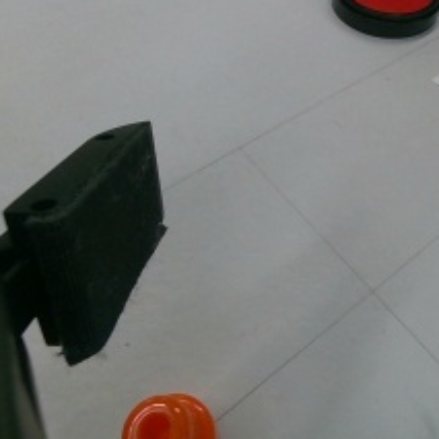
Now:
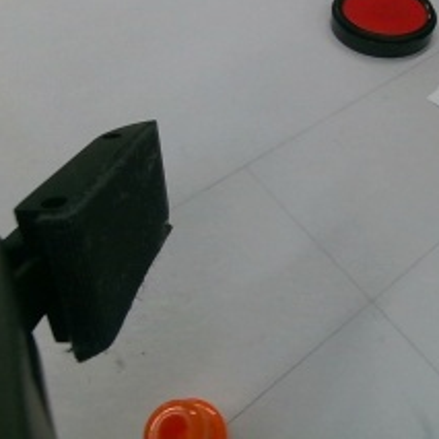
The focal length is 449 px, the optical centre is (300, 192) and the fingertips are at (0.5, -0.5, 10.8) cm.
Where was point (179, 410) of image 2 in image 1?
[163, 408]
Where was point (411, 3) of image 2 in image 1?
out of view
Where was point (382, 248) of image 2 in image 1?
[384, 235]
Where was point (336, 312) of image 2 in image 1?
[335, 302]
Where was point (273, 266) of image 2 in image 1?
[268, 254]
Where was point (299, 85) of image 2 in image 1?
[299, 65]
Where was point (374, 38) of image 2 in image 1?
[377, 17]
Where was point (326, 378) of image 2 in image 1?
[323, 372]
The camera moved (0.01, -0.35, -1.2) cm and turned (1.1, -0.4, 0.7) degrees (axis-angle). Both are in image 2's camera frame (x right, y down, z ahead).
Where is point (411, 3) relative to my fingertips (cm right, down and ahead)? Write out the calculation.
Same point in image 1: out of view, so can't triangulate
Estimated depth ≈ 29.8 cm
Right of the camera = (x − centre x) × depth / focal length = (411 − 300) × 29.8 / 449 = 7.4 cm
Down from the camera = (y − centre y) × depth / focal length = (3 − 192) × 29.8 / 449 = -12.5 cm
From the fingertips = (right, down, depth) − fingertips = (7.4, -12.5, 29.8) − (0.5, -0.5, 10.8) = (6.9, -12.0, 19.0) cm
Would the fingertips close on that exact spot? no
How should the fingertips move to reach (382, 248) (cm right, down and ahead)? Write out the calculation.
Same point in image 1: (384, 235)
Lens distortion: small
Without the rotation = (384, 235) rotated by (-1.1, 0.4, -0.7) degrees = (388, 243)
Parallax in x = 388 − 382 = 6 px, too small to triangulate
Estimated depth ≈ 20.4 cm
Right of the camera = (x − centre x) × depth / focal length = (382 − 300) × 20.4 / 449 = 3.7 cm
Down from the camera = (y − centre y) × depth / focal length = (248 − 192) × 20.4 / 449 = 2.5 cm
From the fingertips = (right, down, depth) − fingertips = (3.7, 2.5, 20.4) − (0.5, -0.5, 10.8) = (3.2, 3.0, 9.6) cm
Would the fingertips close on that exact spot? no
